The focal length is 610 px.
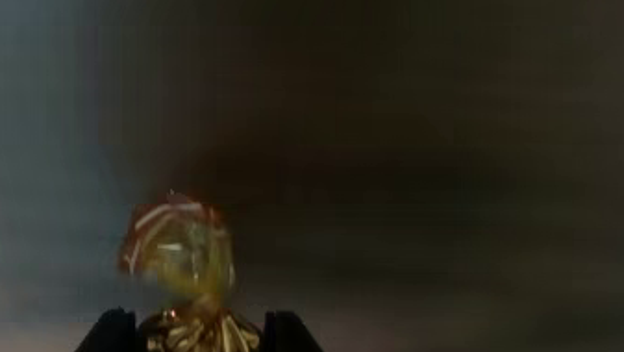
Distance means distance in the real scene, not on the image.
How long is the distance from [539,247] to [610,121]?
29 millimetres

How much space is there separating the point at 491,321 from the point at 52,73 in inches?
4.14

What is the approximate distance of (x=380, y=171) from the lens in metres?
0.12

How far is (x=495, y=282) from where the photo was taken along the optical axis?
0.449ft

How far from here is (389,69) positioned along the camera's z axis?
11.2cm

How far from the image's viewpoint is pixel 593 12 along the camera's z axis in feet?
0.37

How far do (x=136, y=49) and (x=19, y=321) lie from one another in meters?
0.06

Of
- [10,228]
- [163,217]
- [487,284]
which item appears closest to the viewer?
[163,217]

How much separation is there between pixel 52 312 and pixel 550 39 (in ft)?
0.36

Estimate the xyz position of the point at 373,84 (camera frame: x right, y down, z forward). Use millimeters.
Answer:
(11, -17, 112)

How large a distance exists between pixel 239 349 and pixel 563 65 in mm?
77

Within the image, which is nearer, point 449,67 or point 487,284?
point 449,67

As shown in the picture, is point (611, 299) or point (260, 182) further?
point (611, 299)

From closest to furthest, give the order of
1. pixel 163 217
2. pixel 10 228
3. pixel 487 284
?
1. pixel 163 217
2. pixel 10 228
3. pixel 487 284

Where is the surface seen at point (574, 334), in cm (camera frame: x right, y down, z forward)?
(5.7, 3.4, 14.7)

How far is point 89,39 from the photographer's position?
9.9cm

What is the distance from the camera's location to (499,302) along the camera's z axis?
0.14 meters

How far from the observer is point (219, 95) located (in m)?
0.11

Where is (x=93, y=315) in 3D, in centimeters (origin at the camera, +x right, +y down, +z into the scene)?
(-4.6, 2.9, 12.4)

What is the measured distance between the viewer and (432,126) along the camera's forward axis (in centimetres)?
11.8

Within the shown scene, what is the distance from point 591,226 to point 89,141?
0.335 ft

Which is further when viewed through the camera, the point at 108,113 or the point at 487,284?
the point at 487,284

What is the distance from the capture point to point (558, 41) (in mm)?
115
